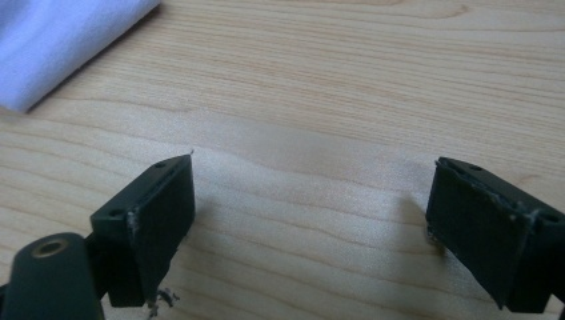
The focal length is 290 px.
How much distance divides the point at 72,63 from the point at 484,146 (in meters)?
0.178

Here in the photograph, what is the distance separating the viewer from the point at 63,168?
11.0cm

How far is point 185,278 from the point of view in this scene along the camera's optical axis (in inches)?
3.60

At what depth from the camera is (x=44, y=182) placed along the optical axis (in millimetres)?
107

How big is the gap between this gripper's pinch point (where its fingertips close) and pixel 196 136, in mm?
46

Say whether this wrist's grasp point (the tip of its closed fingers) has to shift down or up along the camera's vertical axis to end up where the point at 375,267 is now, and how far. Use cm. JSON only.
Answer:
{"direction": "down", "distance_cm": 2.8}

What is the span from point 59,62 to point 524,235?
171 mm

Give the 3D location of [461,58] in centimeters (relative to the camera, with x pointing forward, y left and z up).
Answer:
(13.6, -8.5, 4.8)

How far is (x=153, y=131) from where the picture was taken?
4.62 inches

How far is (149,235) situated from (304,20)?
129 millimetres

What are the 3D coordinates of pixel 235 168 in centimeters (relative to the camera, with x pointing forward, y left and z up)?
(10.9, 1.8, -0.3)

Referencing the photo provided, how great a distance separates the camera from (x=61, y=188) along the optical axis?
4.17 inches

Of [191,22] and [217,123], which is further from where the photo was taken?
[191,22]

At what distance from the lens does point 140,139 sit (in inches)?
4.55

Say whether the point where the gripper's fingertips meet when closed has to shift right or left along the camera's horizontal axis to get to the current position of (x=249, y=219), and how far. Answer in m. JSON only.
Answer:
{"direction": "left", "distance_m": 0.020}

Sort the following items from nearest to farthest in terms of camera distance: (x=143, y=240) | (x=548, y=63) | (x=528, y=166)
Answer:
(x=143, y=240) → (x=528, y=166) → (x=548, y=63)

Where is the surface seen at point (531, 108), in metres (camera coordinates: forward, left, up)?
(0.122, -0.106, 0.022)

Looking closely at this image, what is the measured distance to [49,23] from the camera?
5.19 inches

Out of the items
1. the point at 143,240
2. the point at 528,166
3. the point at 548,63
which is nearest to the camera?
the point at 143,240

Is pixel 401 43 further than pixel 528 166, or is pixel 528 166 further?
pixel 401 43

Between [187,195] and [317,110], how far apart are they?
6.4 centimetres

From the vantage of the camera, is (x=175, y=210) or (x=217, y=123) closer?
(x=175, y=210)

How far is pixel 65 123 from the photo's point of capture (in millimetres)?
119

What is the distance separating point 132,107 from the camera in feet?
0.403

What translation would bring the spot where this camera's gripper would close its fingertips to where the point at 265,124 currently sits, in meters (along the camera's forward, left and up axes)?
(0.006, 0.015, 0.021)

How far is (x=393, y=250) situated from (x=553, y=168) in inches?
2.85

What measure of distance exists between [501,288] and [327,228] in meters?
0.049
